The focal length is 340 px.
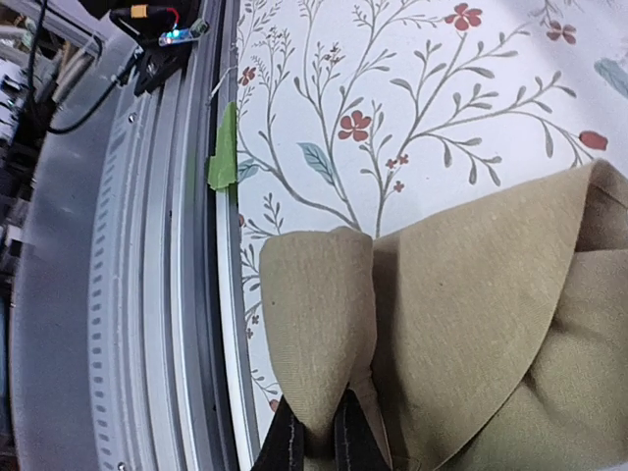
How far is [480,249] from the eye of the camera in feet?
0.269

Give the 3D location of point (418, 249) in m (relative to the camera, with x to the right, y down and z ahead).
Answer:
(0.030, 0.005, 0.095)

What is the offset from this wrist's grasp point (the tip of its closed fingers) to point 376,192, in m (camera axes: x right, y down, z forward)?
(0.022, -0.068, 0.031)

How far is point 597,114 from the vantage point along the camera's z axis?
0.086 m

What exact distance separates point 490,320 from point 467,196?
0.046 metres

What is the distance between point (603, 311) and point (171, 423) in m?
0.195

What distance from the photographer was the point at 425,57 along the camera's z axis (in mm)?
128

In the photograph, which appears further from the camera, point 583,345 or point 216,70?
point 216,70

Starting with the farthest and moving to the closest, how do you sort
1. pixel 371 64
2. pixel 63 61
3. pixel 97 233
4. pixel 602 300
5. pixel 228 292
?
pixel 63 61, pixel 97 233, pixel 228 292, pixel 371 64, pixel 602 300

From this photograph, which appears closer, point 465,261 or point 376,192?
point 465,261

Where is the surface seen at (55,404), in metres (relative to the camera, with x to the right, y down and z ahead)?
(-0.265, 0.174, 0.237)

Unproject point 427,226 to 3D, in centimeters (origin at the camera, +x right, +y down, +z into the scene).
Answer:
(3.3, -0.2, 9.5)

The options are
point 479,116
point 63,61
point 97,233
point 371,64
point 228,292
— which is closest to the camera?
point 479,116

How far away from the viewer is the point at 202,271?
0.602 feet

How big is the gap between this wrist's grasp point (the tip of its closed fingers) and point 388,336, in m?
0.030

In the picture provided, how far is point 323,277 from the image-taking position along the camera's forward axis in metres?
0.088

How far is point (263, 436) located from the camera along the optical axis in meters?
0.122

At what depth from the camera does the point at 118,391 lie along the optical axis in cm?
17.8

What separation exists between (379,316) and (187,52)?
0.856 feet

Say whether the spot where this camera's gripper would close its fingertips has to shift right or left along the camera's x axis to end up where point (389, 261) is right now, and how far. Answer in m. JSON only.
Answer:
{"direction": "right", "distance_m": 0.021}

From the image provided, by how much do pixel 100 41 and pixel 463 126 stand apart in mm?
642

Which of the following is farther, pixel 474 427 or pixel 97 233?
pixel 97 233

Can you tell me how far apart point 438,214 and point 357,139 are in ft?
0.183

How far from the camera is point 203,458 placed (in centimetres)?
13.8

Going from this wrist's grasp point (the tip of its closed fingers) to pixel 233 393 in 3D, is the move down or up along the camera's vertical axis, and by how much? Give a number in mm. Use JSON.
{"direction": "down", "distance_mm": 31}

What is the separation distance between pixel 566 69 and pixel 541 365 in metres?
0.109

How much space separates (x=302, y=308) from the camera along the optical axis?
0.087 m
